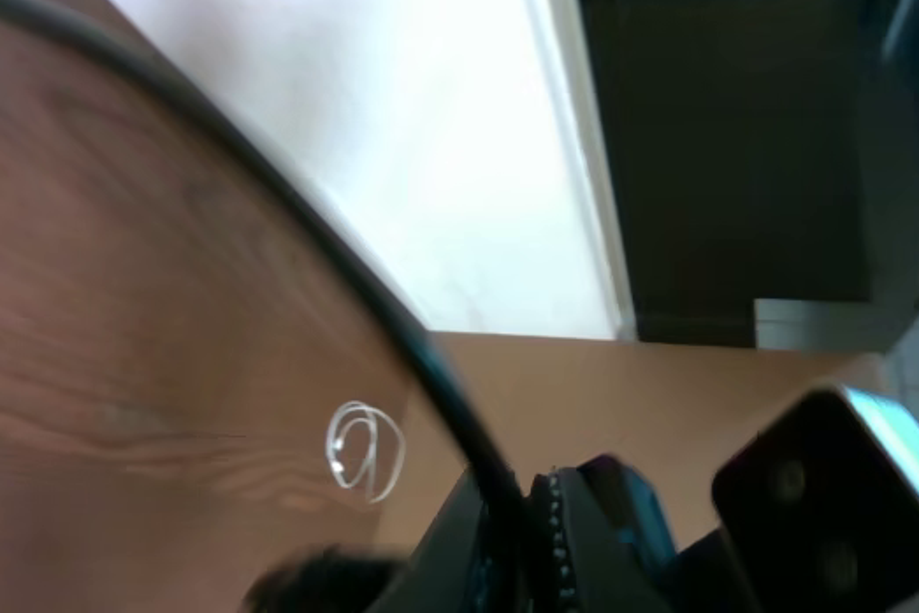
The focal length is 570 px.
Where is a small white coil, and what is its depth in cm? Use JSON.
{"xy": [357, 413], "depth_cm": 86.8}
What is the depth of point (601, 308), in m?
0.90
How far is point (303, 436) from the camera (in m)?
0.74
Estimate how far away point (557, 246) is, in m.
0.75
